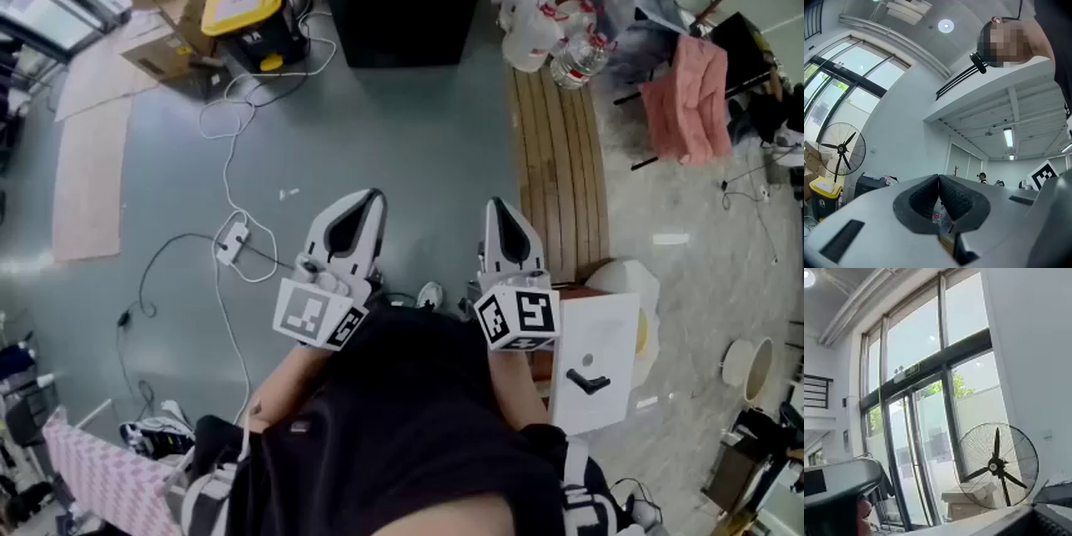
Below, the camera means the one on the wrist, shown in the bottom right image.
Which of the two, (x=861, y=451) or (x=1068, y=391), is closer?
(x=1068, y=391)

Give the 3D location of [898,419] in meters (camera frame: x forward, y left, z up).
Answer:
(4.487, 0.893, -0.384)

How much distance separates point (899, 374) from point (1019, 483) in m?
3.501

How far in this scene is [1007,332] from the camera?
2.368 metres

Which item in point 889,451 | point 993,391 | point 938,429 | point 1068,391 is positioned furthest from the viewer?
point 889,451

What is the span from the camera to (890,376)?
16.127 feet

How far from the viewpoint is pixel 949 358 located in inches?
137.94

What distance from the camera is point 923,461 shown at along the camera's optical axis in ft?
12.440

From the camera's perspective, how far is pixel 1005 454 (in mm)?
2129

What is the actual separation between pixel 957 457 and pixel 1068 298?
293.5 centimetres

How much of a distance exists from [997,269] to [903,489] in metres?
4.659

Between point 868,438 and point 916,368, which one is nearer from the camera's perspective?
point 916,368

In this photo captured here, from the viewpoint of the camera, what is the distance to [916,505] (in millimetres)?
3914

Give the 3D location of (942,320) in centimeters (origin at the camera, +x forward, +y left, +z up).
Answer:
(382.6, -0.2, 162.9)

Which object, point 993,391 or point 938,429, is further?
point 938,429

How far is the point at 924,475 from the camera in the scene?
3.693 meters

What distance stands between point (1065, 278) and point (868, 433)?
554.3 centimetres

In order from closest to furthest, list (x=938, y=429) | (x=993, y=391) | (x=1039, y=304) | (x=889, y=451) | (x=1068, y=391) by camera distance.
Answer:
(x=1068, y=391), (x=1039, y=304), (x=993, y=391), (x=938, y=429), (x=889, y=451)

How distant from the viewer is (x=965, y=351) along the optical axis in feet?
10.776

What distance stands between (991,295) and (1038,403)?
1.839 metres

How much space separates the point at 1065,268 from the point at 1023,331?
1.146 meters

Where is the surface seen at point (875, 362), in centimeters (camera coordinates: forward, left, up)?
(560.1, 174.4, 108.1)

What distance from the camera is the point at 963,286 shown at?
3.724 metres
